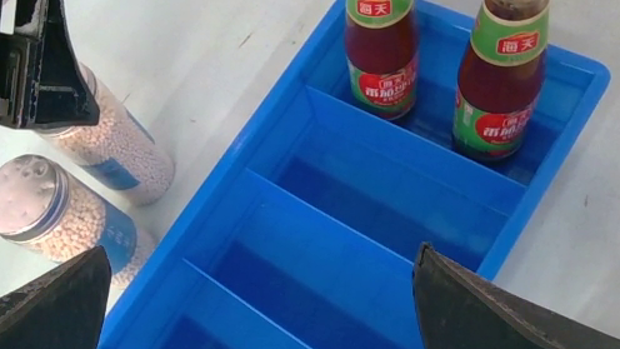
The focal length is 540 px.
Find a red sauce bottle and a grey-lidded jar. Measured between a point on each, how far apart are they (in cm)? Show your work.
Red sauce bottle: pixel (379, 21), depth: about 34.0 cm
Grey-lidded jar: pixel (44, 212), depth: about 33.6 cm
Offset in the image plane: about 24.2 cm
Depth offset = 34.0 - 33.6 = 0.4 cm
Distance = sqrt(offset in the image plane^2 + depth offset^2) = sqrt(24.2^2 + 0.4^2) = 24.2 cm
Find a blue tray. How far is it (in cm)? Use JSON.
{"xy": [261, 347], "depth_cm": 41.4}
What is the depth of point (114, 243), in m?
0.408
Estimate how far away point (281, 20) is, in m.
0.534
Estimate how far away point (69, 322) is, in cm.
11.7
